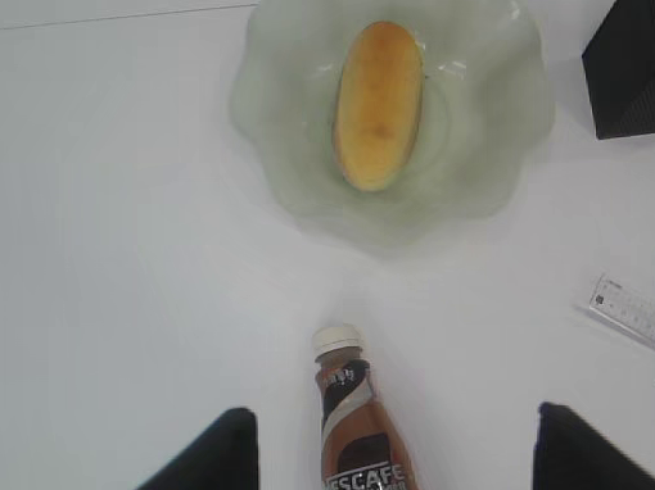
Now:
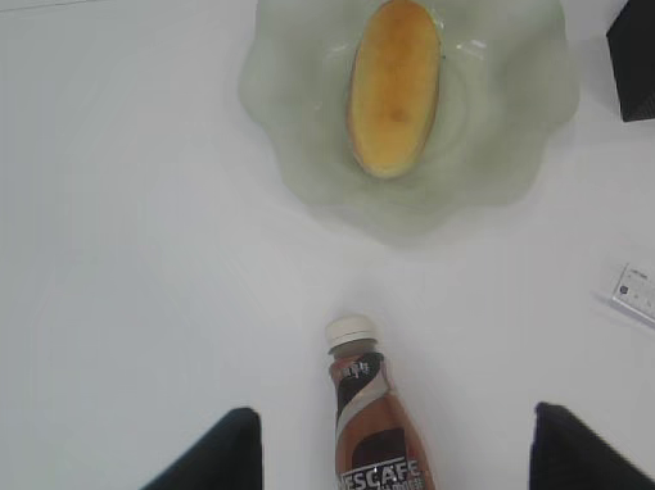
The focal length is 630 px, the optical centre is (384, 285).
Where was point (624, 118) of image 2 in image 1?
[599, 136]
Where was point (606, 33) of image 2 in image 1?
[582, 55]
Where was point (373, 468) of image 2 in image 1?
[358, 473]
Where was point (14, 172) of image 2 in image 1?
[7, 185]
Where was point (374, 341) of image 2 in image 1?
[359, 349]
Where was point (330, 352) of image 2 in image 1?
[317, 360]
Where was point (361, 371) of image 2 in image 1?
[347, 378]
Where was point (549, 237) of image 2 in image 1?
[528, 249]
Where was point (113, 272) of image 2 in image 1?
[104, 283]
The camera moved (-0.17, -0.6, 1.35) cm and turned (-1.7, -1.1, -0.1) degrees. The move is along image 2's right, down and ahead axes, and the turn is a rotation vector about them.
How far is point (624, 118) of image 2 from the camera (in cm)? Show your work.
Same point in image 1: (599, 136)
Lens distortion: small
With the camera's turn undone = (599, 136) rotated by (1.7, 1.1, 0.1) degrees = (615, 115)
Disparity in x = 615 − 624 = -9 px, too small to triangulate
Depth ≈ 46.5 cm
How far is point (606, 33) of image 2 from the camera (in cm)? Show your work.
Same point in image 1: (582, 55)
Lens distortion: small
With the camera's turn undone = (582, 55) rotated by (1.7, 1.1, 0.1) degrees = (598, 32)
Disparity in x = 598 − 606 = -8 px, too small to triangulate
Depth ≈ 47.7 cm
